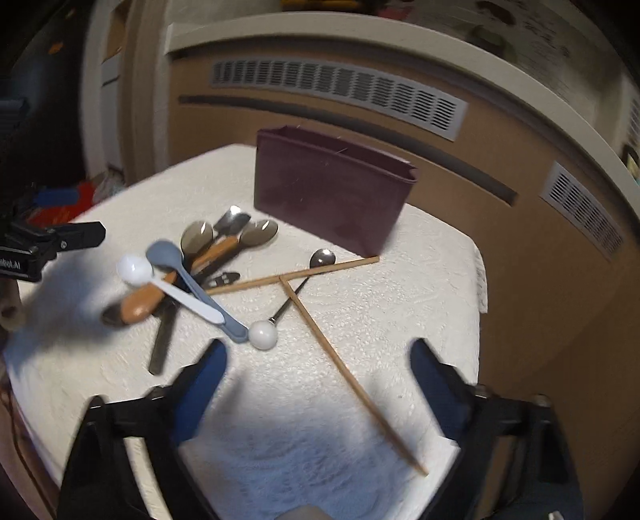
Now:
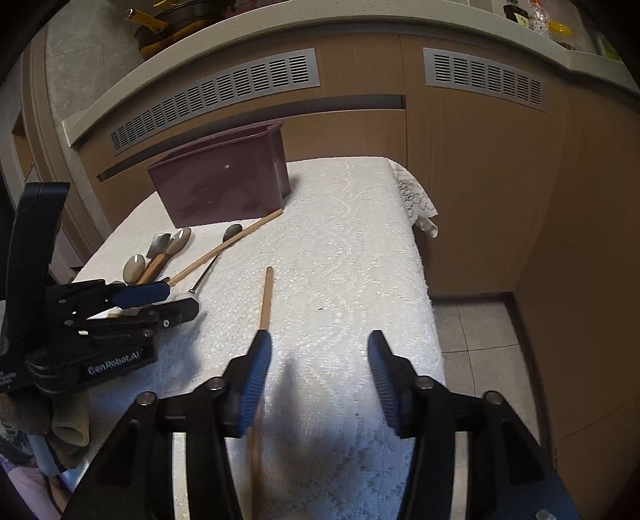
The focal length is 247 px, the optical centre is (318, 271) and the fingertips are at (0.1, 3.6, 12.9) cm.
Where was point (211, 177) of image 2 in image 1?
[319, 179]
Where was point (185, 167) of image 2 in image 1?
[303, 157]
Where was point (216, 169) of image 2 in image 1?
[334, 177]
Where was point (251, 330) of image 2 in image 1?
[330, 392]
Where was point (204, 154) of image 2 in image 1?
[334, 160]
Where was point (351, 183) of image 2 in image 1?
[442, 257]
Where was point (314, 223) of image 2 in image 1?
[407, 291]
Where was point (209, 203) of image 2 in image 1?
[300, 200]
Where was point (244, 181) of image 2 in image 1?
[350, 203]
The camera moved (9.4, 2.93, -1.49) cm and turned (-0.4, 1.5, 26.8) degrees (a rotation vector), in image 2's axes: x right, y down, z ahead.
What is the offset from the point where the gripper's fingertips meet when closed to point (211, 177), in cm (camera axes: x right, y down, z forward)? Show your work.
In image 1: (319, 179)
Lens distortion: too large to triangulate
Depth: about 26.0 cm
Right of the camera: about -12.8 cm
Down from the camera: about -11.3 cm
From the fingertips = (right, down, depth) - fingertips = (-12.8, -11.3, 26.0) - (0.1, 3.6, 12.9) = (-12.9, -14.9, 13.1) cm
Between the fingers? no
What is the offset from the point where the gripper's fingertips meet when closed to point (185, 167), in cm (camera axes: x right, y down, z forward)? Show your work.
In image 1: (303, 157)
Lens distortion: too large to triangulate
Depth: about 25.0 cm
Right of the camera: about -16.2 cm
Down from the camera: about -12.7 cm
From the fingertips = (right, down, depth) - fingertips = (-16.2, -12.7, 25.0) - (0.1, 3.6, 12.9) = (-16.3, -16.3, 12.1) cm
Between the fingers? no
